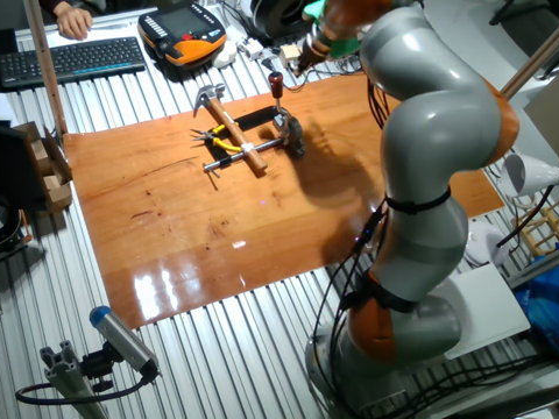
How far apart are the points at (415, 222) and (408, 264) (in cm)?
8.0
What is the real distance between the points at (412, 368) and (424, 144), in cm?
43.2
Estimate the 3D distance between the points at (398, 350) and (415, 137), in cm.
39.7
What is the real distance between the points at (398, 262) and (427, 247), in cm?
5.8
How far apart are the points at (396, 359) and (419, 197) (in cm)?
31.5
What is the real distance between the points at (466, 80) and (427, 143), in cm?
15.7
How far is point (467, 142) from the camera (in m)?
0.805
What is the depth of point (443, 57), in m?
0.893
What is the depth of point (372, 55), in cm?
95.2
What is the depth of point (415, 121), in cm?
80.8
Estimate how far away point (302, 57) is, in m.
1.316
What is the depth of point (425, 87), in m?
0.912
